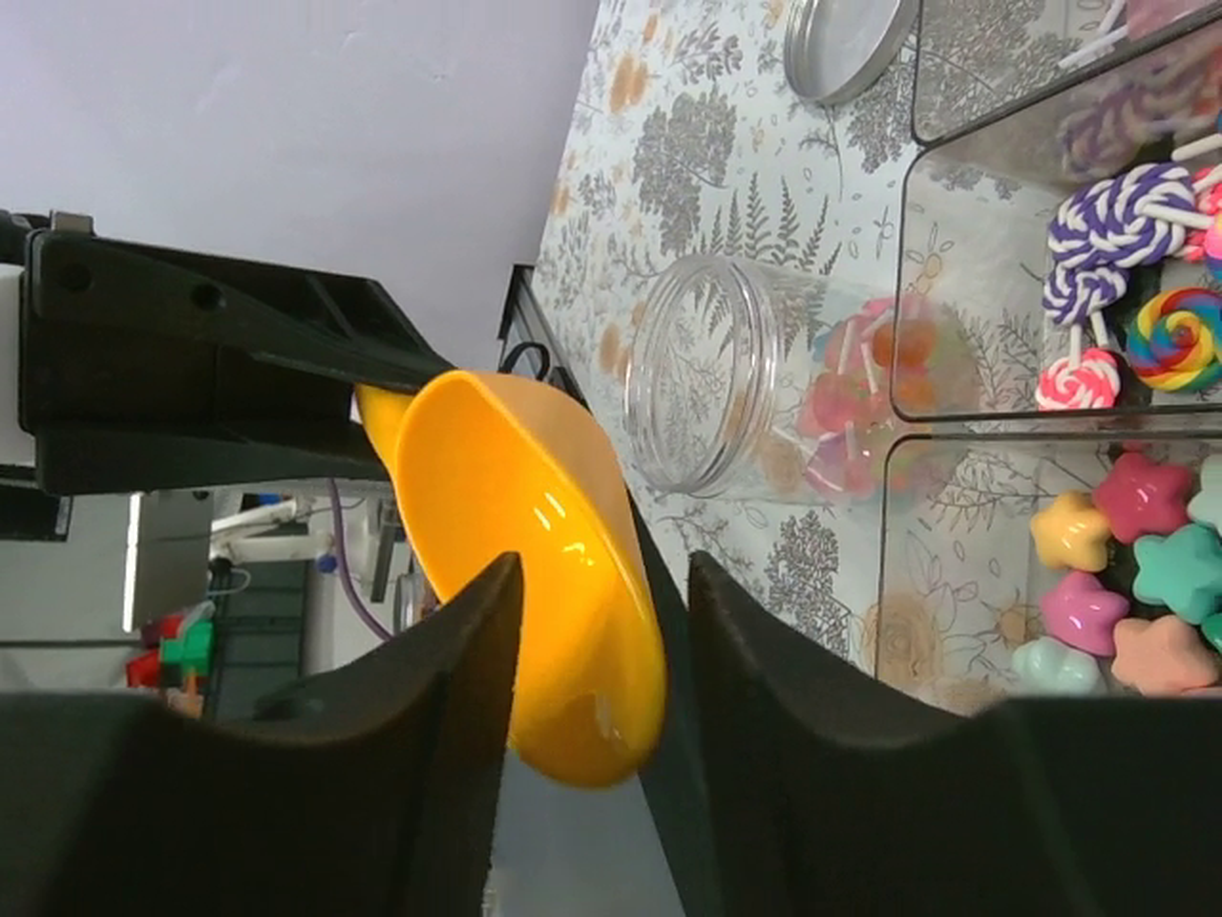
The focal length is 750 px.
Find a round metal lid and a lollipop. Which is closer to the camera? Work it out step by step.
Round metal lid: pixel (842, 42), depth ≈ 34.5 cm
Lollipop: pixel (1177, 325), depth ≈ 19.3 cm
Compare the depths: 19.3 < 34.5
Closer to the camera: lollipop
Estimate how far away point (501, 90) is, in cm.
73.9
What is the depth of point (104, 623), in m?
2.86
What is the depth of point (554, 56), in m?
0.73
